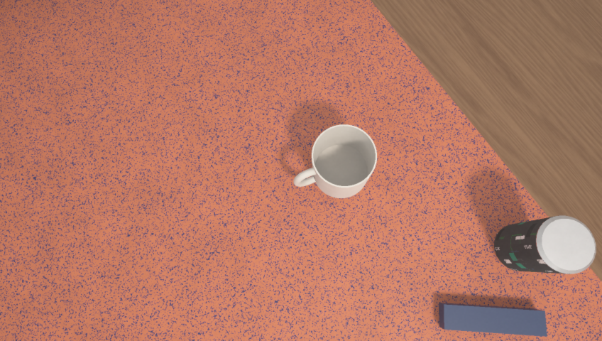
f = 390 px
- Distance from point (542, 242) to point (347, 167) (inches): 11
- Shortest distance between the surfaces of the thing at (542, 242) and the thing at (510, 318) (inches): 2
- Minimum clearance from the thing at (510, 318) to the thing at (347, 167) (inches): 8
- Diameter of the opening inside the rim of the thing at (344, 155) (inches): 3
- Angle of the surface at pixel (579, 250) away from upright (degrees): 90
